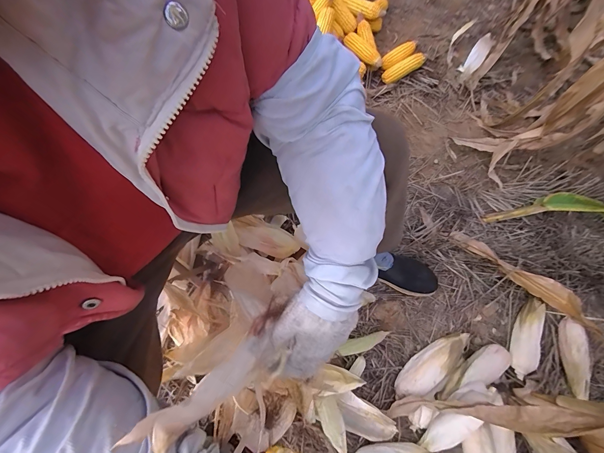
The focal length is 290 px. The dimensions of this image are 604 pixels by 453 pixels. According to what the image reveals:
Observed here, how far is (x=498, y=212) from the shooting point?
0.87 meters

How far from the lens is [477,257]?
0.78 m

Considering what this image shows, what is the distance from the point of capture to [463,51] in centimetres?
104.8

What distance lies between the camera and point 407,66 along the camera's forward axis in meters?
1.00

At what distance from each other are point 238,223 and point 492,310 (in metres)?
0.71

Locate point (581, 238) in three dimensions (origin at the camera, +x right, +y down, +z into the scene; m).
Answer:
(0.795, 0.033, 0.831)

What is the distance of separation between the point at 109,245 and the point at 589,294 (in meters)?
1.08

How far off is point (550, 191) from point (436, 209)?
0.33m

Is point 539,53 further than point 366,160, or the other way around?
point 539,53

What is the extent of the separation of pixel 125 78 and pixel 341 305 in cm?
28.5

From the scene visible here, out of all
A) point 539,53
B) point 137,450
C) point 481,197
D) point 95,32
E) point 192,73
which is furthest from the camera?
point 539,53

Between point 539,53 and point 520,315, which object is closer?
point 520,315

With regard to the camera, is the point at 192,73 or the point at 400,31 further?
the point at 400,31

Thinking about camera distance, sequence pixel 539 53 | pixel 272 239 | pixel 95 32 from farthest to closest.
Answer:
pixel 539 53 → pixel 272 239 → pixel 95 32

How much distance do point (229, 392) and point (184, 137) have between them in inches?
10.69

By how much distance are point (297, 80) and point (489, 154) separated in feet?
2.91

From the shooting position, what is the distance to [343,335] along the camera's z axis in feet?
1.21

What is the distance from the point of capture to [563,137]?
2.570ft

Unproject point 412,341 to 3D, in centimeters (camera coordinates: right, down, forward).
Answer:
(28.9, 30.1, 76.4)

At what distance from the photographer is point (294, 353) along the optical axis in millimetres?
364

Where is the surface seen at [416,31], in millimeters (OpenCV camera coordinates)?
(427, -728, 1093)

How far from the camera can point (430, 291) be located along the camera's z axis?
748 mm

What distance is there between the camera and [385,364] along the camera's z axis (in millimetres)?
751
